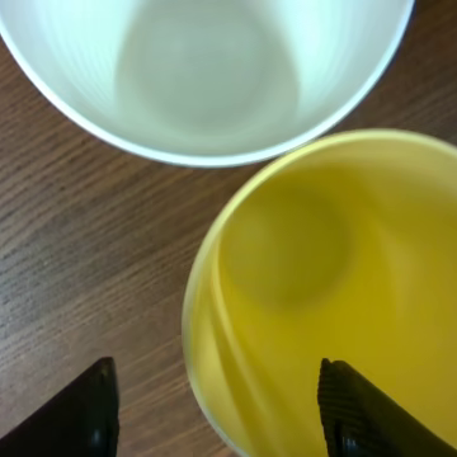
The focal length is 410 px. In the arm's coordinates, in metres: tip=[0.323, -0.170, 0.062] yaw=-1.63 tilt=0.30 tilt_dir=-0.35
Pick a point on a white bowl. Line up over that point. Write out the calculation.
White bowl: at (206, 83)
Spot straight below the gripper: (229, 378)
Offset right in the image ~ -0.004 m
Offset up in the image ~ 0.080 m
Image right, in the arm's axes = (cos(yaw), sin(yaw)) = (cos(-1.63), sin(-1.63)) = (-0.059, -0.998)
Image up, in the arm's axes = (-sin(yaw), cos(yaw)) = (0.998, -0.059)
Move = offset right * image right + offset up * image up = -0.004 * (-0.059, -0.998) + 0.080 * (0.998, -0.059) = (0.080, -0.001) m
New position = tip + move = (0.323, -0.170) + (0.080, -0.001) = (0.403, -0.171) m
Length of the move = sqrt(0.080**2 + (-0.001)**2) = 0.080 m
Lined up already (within 0.02 m)? 0.080 >= 0.02, so no
